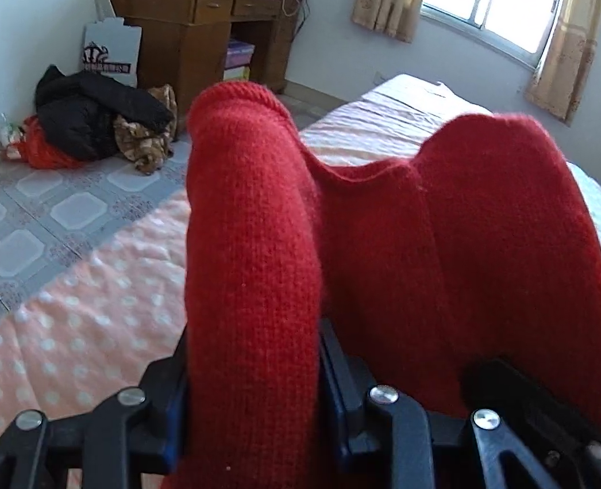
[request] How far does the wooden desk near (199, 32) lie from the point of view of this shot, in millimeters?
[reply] 1248 mm
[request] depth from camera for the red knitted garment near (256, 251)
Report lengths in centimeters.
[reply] 9.3 cm
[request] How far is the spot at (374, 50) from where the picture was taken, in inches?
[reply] 75.1 in
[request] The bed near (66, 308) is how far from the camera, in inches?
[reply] 7.0 in
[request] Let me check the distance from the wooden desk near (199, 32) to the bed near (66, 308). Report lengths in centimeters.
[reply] 144.6 cm
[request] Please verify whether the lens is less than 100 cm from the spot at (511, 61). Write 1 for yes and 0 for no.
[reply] 0
